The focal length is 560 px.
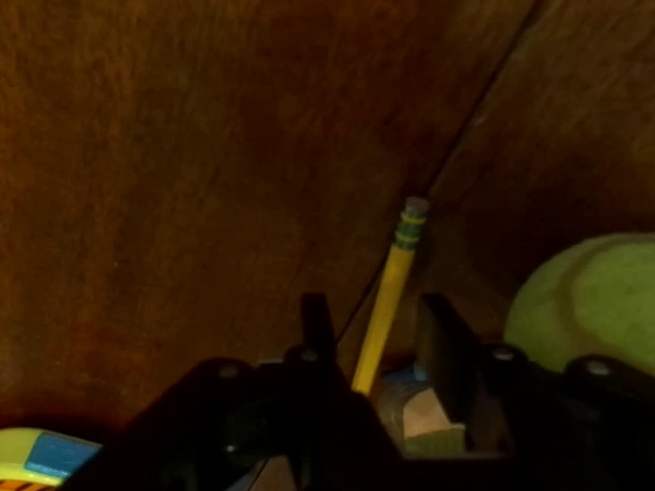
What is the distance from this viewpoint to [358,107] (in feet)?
0.492

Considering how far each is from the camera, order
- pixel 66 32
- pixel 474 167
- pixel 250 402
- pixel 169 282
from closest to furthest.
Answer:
pixel 250 402
pixel 66 32
pixel 474 167
pixel 169 282

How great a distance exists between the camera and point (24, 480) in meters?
0.203

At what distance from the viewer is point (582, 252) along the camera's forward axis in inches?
6.10

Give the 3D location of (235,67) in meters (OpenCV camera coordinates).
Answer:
(-0.024, -0.046, 0.143)

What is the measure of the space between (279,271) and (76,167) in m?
0.071

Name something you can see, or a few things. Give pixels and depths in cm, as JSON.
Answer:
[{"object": "desk", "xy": [166, 170], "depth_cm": 16.0}]

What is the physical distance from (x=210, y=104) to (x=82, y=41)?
36 millimetres

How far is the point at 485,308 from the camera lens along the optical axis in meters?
0.192

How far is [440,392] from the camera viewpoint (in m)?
0.150

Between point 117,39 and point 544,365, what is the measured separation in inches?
5.34

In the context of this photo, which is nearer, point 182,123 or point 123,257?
point 182,123

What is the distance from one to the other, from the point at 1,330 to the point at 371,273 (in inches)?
5.50

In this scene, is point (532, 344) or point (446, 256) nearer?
point (532, 344)

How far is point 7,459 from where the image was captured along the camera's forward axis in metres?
0.206

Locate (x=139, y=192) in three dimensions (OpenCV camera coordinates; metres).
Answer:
(-0.057, -0.016, 0.165)

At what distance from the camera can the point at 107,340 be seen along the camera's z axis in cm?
20.2

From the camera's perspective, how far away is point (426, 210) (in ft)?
0.545
